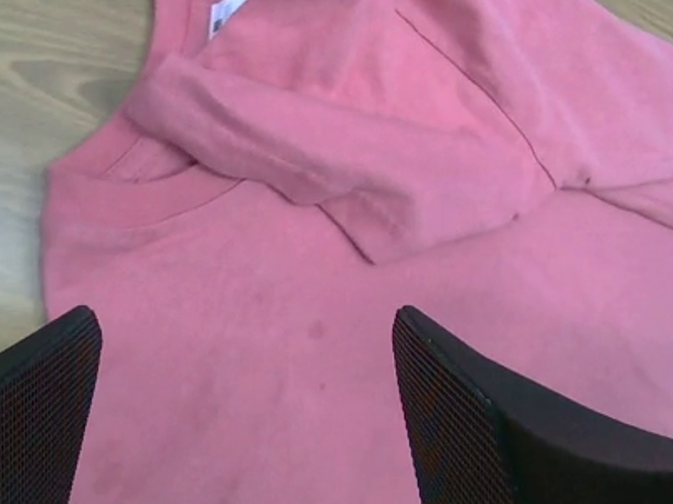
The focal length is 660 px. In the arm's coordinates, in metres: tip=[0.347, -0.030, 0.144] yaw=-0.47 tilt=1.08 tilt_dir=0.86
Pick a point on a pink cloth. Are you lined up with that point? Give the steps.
Pink cloth: pixel (419, 124)
Where the gripper would land if lowered vertically: (128, 322)
Error right in the picture ≈ 0.143 m
Error up in the picture ≈ 0.101 m
Picture right, in the arm's axes = (cos(yaw), sin(yaw)) = (cos(-0.47), sin(-0.47)) = (0.892, -0.453)
Picture up, in the arm's axes = (-sin(yaw), cos(yaw)) = (0.453, 0.892)
Move = error right * picture right + error up * picture up = 0.143 * (0.892, -0.453) + 0.101 * (0.453, 0.892) = (0.173, 0.025) m
Goal = tip + move = (0.347, -0.030) + (0.173, 0.025) = (0.520, -0.005) m
Distance to move = sqrt(0.173^2 + 0.025^2) = 0.175 m
Lined up (within 0.02 m)? 0.175 >= 0.02, so no
